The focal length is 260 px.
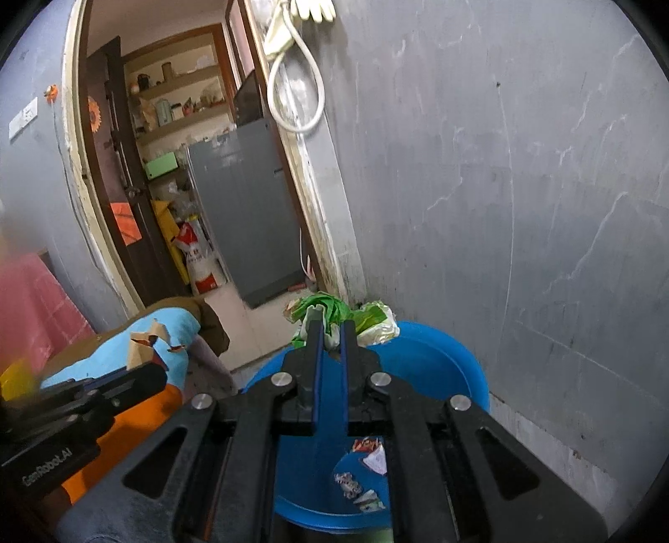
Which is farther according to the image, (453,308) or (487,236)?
(453,308)

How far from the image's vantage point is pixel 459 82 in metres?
0.310

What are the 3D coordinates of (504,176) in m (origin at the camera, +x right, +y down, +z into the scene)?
(0.287, -0.148, 0.330)

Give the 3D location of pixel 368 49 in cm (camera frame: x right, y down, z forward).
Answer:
(9.0, -50.5, 43.2)

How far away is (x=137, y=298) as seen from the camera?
27.08 inches

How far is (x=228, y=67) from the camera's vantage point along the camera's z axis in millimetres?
1426

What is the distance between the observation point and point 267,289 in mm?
1256

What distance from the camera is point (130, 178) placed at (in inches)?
43.52

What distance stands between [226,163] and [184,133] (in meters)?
1.065

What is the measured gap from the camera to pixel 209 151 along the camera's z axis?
3.064 feet

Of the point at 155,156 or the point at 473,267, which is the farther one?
the point at 155,156

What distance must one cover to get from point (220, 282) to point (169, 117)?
4.438 ft

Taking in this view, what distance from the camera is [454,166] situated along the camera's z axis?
420 millimetres

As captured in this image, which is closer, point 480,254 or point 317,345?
point 317,345

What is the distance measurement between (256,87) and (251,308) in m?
1.114

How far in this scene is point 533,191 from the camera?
0.292m

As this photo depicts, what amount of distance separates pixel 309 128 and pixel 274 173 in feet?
1.589

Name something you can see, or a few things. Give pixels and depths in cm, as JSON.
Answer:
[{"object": "brown paper scrap", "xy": [144, 340], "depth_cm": 11.8}, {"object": "blue basin", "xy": [439, 364], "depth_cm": 26.6}]
